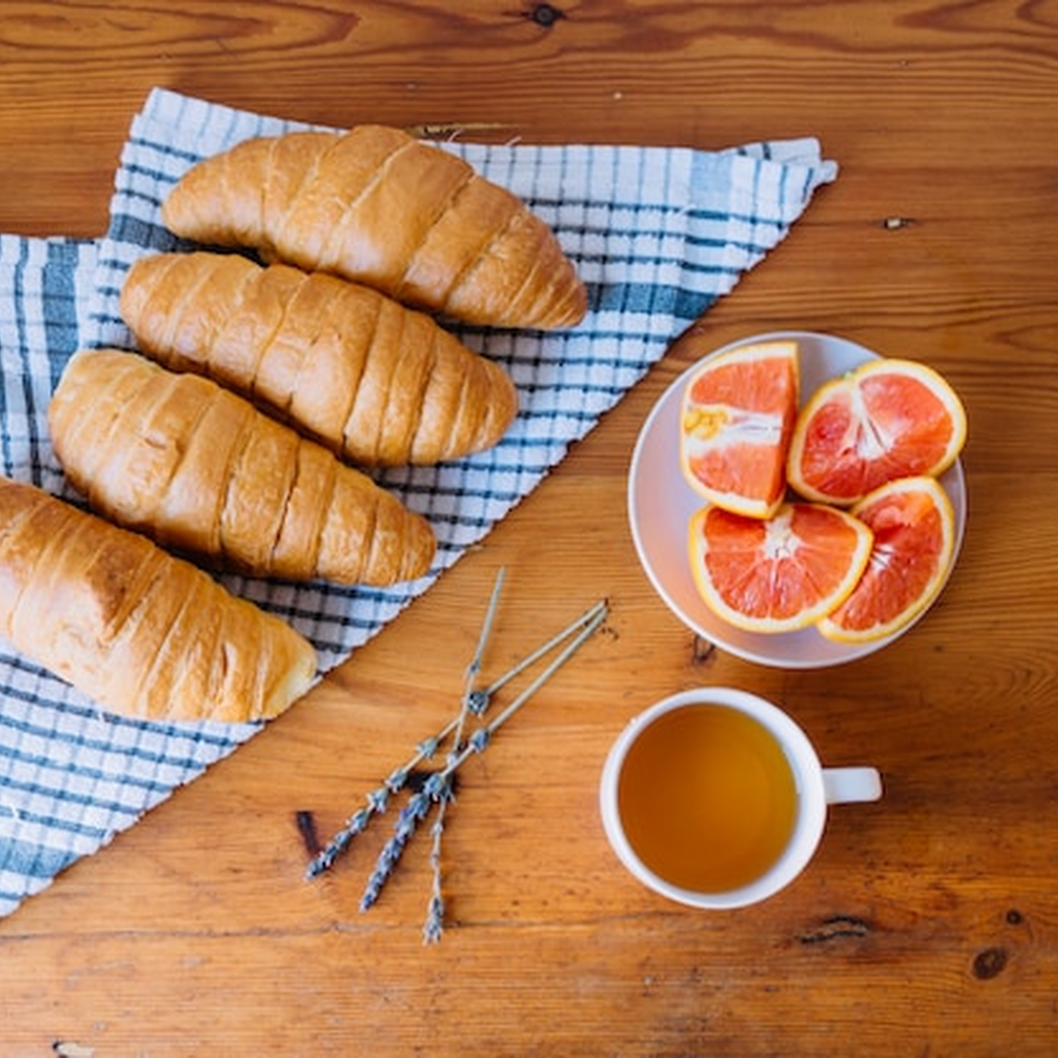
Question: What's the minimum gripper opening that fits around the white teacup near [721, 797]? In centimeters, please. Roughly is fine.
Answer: 9

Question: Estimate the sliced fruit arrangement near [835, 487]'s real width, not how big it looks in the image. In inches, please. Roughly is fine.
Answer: 5

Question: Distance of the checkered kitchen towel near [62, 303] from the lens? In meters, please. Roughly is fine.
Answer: 0.70

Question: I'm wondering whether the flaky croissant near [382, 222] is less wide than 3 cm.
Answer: No.

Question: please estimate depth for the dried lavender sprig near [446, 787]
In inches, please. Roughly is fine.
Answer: 27

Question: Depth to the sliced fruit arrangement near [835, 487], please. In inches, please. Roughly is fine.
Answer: 26

